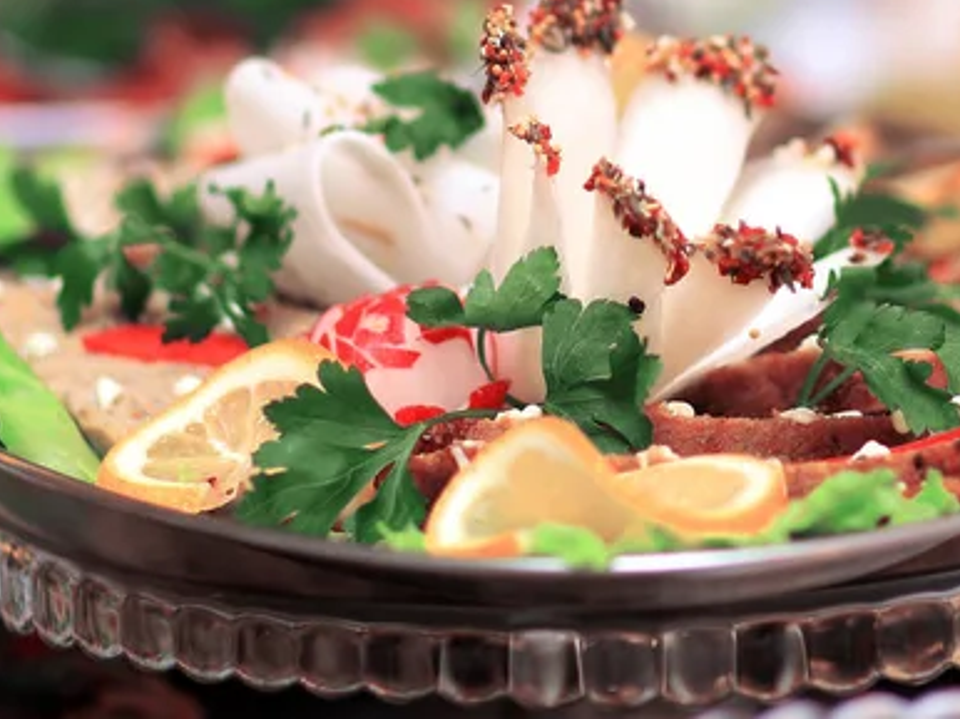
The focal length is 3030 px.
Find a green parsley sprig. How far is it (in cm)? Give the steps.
Pixel: (384, 451)
Opposite edges: (240, 506), (632, 317)
Span in pixels = √((632 − 240)² + (506 − 317)²) = 435 px
Physical span ≈ 9.5 cm
Distance = focal length × physical span ÷ span in pixels = 3030 × 9.5 ÷ 435 = 66.2 cm
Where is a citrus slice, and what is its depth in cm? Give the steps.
Pixel: (210, 431)
Opposite edges: (130, 496), (317, 347)
Span in pixels = √((317 − 130)² + (496 − 347)²) = 239 px
Physical span ≈ 5.4 cm
Distance = focal length × physical span ÷ span in pixels = 3030 × 5.4 ÷ 239 = 68.5 cm
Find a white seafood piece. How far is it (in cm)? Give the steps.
Pixel: (535, 235)
Opposite edges: (523, 399), (540, 125)
Span in pixels = √((540 − 523)² + (399 − 125)²) = 275 px
Physical span ≈ 6.2 cm
Distance = focal length × physical span ÷ span in pixels = 3030 × 6.2 ÷ 275 = 68.3 cm
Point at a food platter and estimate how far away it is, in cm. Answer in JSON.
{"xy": [662, 600], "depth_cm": 60.2}
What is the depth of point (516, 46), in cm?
70.1
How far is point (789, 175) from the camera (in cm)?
76.0
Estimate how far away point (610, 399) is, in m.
0.669
